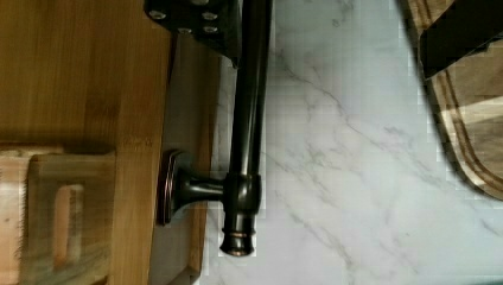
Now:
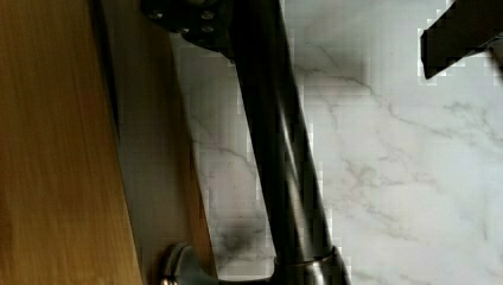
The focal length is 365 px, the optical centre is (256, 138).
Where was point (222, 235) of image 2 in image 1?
[219, 166]
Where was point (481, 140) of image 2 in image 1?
[403, 157]
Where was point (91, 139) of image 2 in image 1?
[157, 82]
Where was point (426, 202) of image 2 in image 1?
[352, 186]
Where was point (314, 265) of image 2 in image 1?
[245, 179]
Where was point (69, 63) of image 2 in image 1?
[157, 50]
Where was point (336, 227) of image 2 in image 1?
[289, 183]
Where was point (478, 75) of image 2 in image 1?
[413, 110]
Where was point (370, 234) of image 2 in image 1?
[309, 195]
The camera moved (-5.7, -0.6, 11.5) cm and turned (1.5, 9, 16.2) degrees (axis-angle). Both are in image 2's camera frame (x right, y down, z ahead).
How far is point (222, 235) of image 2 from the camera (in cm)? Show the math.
Same point in image 1: (219, 166)
Lens distortion: small
With the camera's turn undone = (219, 166) rotated by (-1.5, -9, -16.2) degrees = (171, 194)
Parallax in x = 171 - 222 = -51 px
Pixels from centre = 171 - 256 = -85 px
Depth = (focal length · move right - pixels from centre · move ahead) / parallax = (365 · (-5.7) - (-85) · 11.5) / (-51) = (-2080.5 - (-977.5)) / (-51) = -1103 / (-51) = 21.6 cm
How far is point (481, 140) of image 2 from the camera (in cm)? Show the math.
Same point in image 1: (403, 157)
Lens distortion: small
With the camera's turn undone = (403, 157) rotated by (-1.5, -9, -16.2) degrees = (341, 133)
Parallax in x = 341 - 481 = -140 px
Pixels from centre = 341 - 256 = 85 px
Depth = (focal length · move right - pixels from centre · move ahead) / parallax = (365 · (-5.7) - 85 · 11.5) / (-140) = (-2080.5 - 977.5) / (-140) = -3058 / (-140) = 21.8 cm
